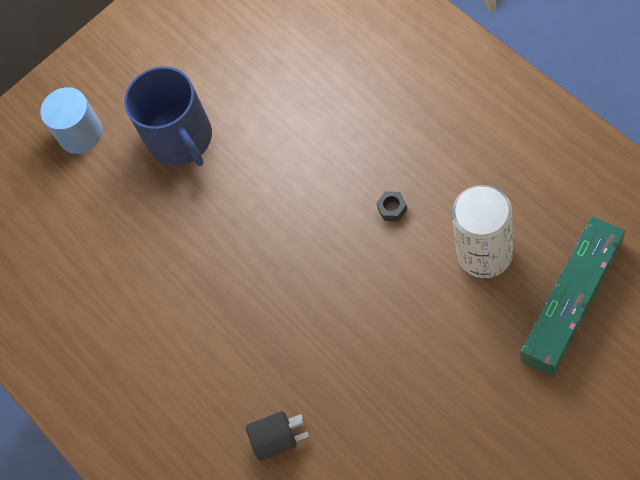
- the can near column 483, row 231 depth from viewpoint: 1.4 m
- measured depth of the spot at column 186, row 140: 1.5 m
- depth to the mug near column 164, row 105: 1.6 m
